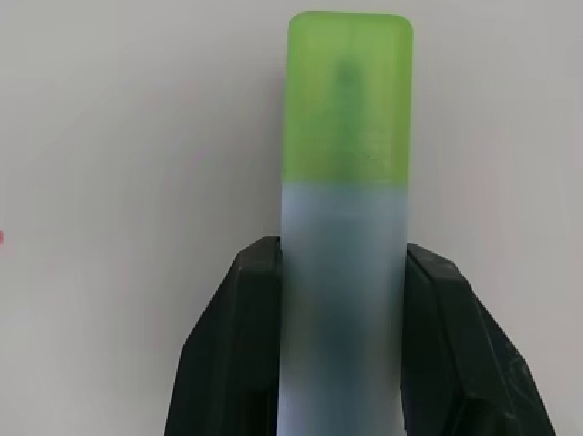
Edge to edge, the lime-green cap spans 2.4 centimetres.
The lime-green cap sits 10.7 centimetres from the camera.
